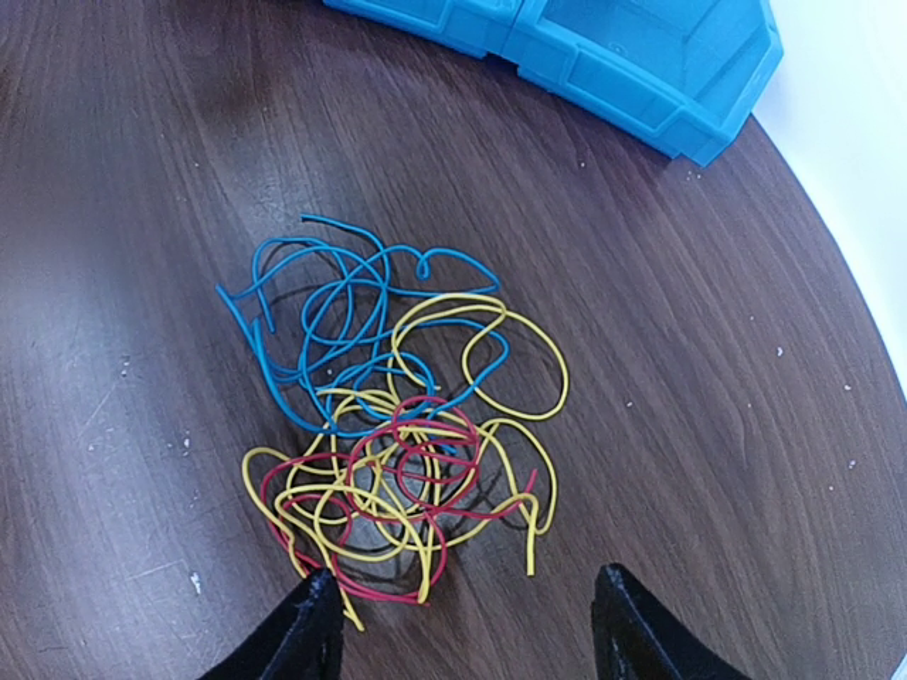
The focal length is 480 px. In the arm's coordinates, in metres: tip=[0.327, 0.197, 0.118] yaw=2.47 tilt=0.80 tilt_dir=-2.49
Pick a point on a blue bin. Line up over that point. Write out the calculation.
Blue bin: pixel (678, 71)
Where the gripper would land: (408, 553)
Offset right in the picture ~ 0.219 m
Offset up in the picture ~ 0.354 m
Picture right, in the arm's axes = (cos(yaw), sin(yaw)) = (cos(2.47), sin(2.47)) = (-0.783, 0.622)
Picture up, in the arm's axes = (-sin(yaw), cos(yaw)) = (-0.622, -0.783)
Move = offset right * picture right + offset up * picture up = 0.219 * (-0.783, 0.622) + 0.354 * (-0.622, -0.783) = (-0.392, -0.141) m
Goal = tip + move = (0.327, 0.197) + (-0.392, -0.141) = (-0.065, 0.056) m
Distance to move = sqrt((-0.392)**2 + (-0.141)**2) = 0.417 m
Lined up to begin with (within 0.02 m)? 0.417 >= 0.02, so no
